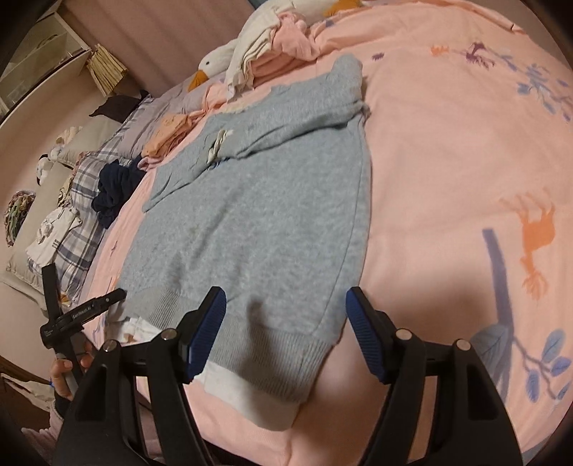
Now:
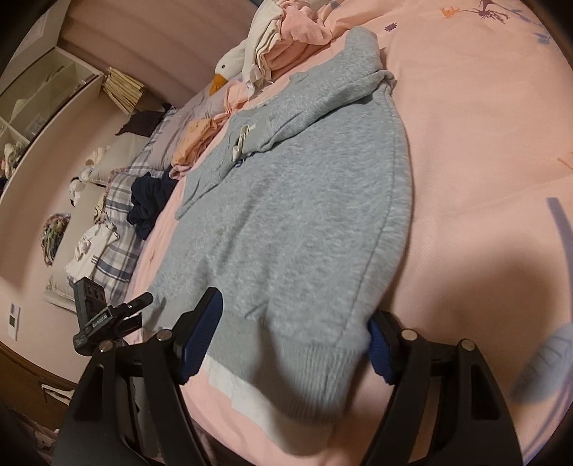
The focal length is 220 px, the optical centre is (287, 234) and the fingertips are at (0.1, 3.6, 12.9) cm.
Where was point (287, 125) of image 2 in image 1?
[264, 137]
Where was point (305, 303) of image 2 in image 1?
[283, 300]
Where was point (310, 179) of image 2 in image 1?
[282, 192]
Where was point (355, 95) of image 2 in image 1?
[332, 121]
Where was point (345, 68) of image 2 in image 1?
[327, 94]
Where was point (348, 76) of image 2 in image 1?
[329, 103]
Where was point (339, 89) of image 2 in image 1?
[318, 113]
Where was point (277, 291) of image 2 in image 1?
[254, 288]
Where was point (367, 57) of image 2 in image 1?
[350, 88]
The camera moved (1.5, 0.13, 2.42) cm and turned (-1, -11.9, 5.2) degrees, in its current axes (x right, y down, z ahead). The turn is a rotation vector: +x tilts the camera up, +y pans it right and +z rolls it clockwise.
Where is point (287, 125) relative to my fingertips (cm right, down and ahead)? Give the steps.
Same point in image 1: (264, 137)
Lens distortion: too large to triangulate
Depth ≈ 24.0 cm
Right of the camera ≈ 0.0 cm
Down from the camera ≈ -13.0 cm
Offset = (right, down, depth) − fingertips = (0.0, -13.0, 24.0) − (0.1, 3.6, 12.9) = (-0.1, -16.6, 11.1) cm
Would the fingertips close on that exact spot? no
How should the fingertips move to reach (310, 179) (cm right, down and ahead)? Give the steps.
Same point in image 1: (282, 192)
Lens distortion: small
With the camera's turn undone = (282, 192) rotated by (1, 11.9, -5.2) degrees = (324, 186)
Parallax in x = 324 − 310 = 14 px
Pixels from centre = 324 − 287 = 37 px
Depth = (focal length × move right − pixels from centre × move ahead) ÷ parallax = (220 × 1.5 − 37 × 2.42) ÷ 14 = (330 − 89.54) ÷ 14 = 240.46 ÷ 14 = 17.2 cm
Right of the camera ≈ 1.9 cm
Down from the camera ≈ -4.4 cm
Offset = (right, down, depth) − fingertips = (1.9, -4.4, 17.2) − (0.1, 3.6, 12.9) = (1.8, -8.0, 4.3) cm
Would the fingertips close on that exact spot? no
